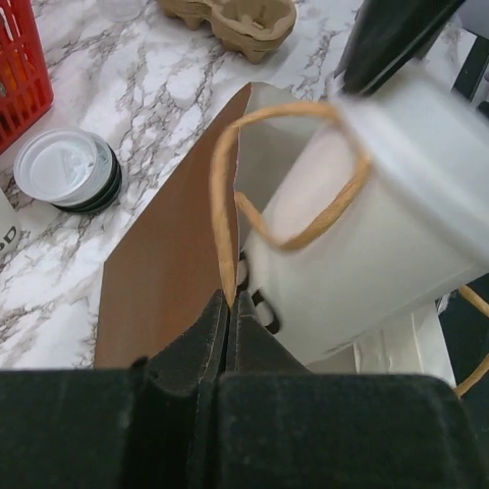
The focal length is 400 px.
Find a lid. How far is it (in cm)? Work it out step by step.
Position in the image: (55, 163)
Opposite edges: (20, 188), (92, 139)
Size in pixels = sqrt((92 - 20)^2 + (188 - 139)^2) = 87 px
Physical size: about 9.3 cm
Depth = focal length * physical size / size in pixels = 400 * 9.3 / 87 = 42.8 cm
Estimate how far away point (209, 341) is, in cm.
9.4
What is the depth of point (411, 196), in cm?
10.5
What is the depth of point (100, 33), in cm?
57.6
